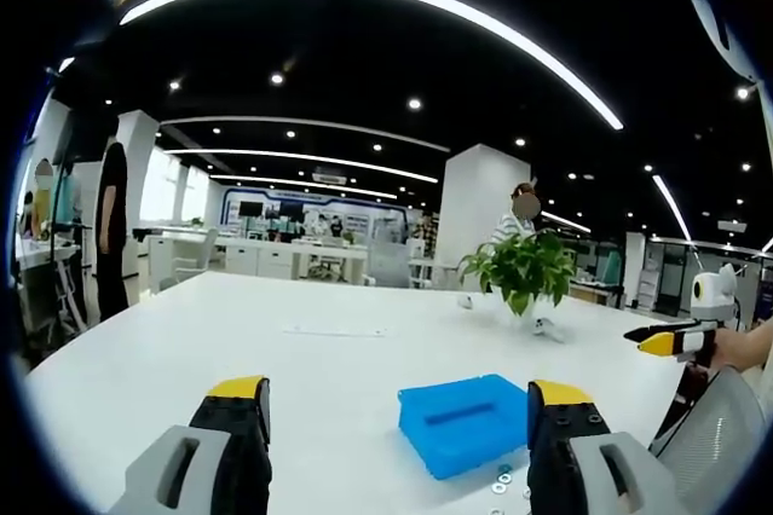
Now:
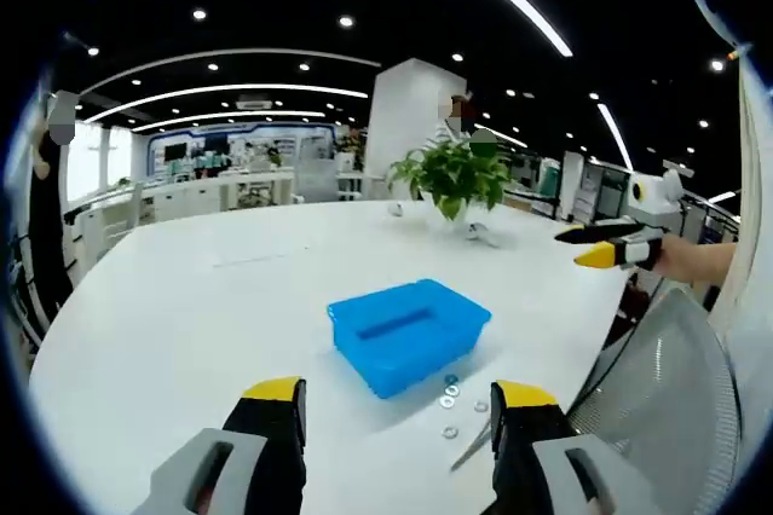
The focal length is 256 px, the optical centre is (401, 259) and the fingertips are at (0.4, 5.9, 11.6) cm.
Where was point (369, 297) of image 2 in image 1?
[437, 388]
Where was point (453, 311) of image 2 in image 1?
[513, 405]
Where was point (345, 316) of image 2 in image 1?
[414, 402]
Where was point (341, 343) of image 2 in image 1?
[406, 426]
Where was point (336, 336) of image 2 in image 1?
[402, 419]
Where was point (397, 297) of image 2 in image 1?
[463, 390]
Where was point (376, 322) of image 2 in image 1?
[442, 410]
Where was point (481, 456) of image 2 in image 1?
out of view
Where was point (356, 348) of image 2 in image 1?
[420, 432]
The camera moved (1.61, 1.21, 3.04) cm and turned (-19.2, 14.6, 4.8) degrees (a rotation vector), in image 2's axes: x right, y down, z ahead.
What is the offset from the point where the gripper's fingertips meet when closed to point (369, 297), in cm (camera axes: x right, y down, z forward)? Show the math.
In image 1: (437, 388)
Lens distortion: too large to triangulate
Depth ~ 31.0 cm
Right of the camera ~ -4.0 cm
Down from the camera ~ 4.8 cm
Offset = (right, down, depth) - fingertips = (-4.0, 4.8, 31.0) - (0.4, 5.9, 11.6) = (-4.4, -1.1, 19.4) cm
If I closed now, would that point be between the fingertips? no
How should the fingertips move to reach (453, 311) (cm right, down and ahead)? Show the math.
In image 1: (513, 405)
Lens distortion: too large to triangulate
Depth ~ 34.4 cm
Right of the camera ~ 7.1 cm
Down from the camera ~ 7.2 cm
Offset = (right, down, depth) - fingertips = (7.1, 7.2, 34.4) - (0.4, 5.9, 11.6) = (6.7, 1.3, 22.8) cm
If I closed now, would that point be between the fingertips? no
